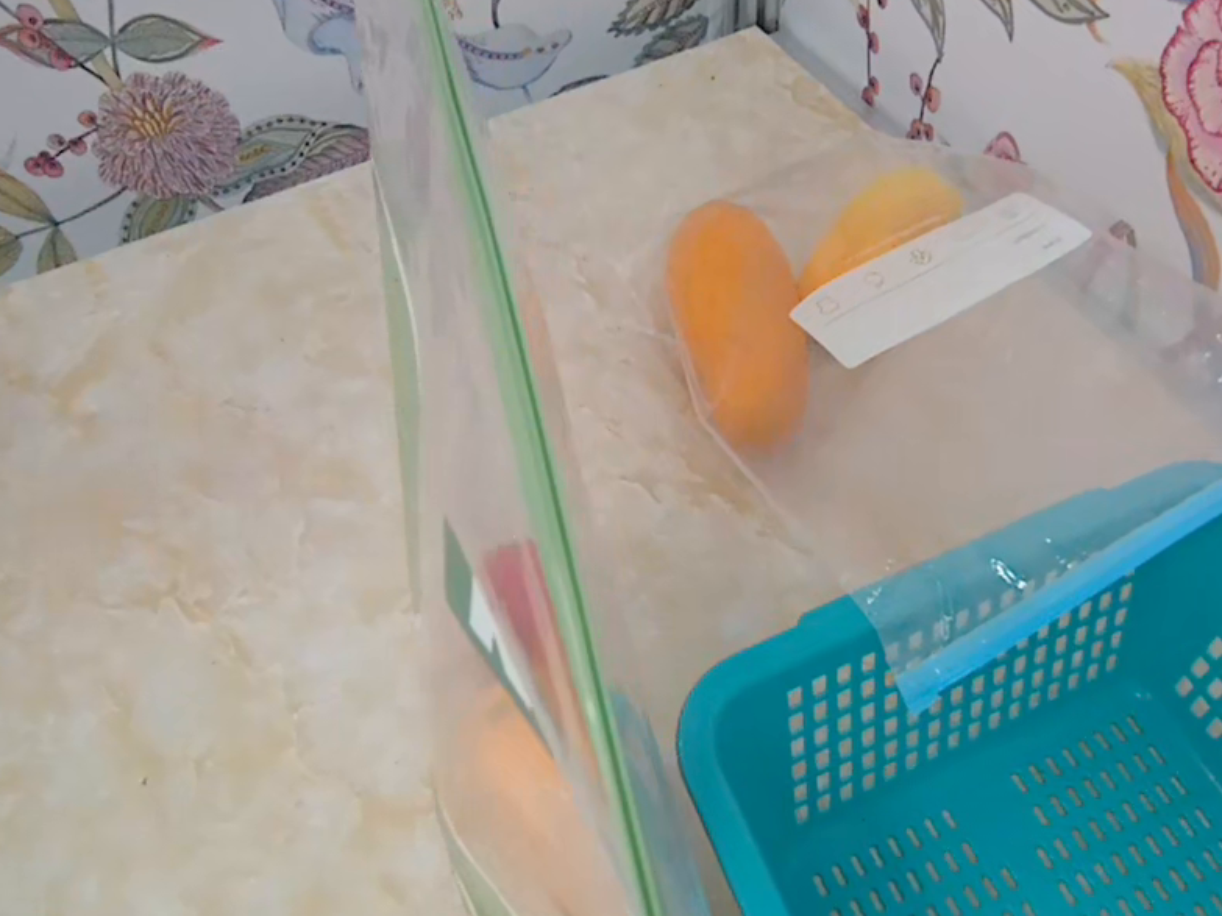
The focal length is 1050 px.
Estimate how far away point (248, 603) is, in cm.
51.2
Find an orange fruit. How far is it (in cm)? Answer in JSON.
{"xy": [909, 202], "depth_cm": 58.8}
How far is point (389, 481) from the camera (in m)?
0.556
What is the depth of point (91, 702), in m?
0.480
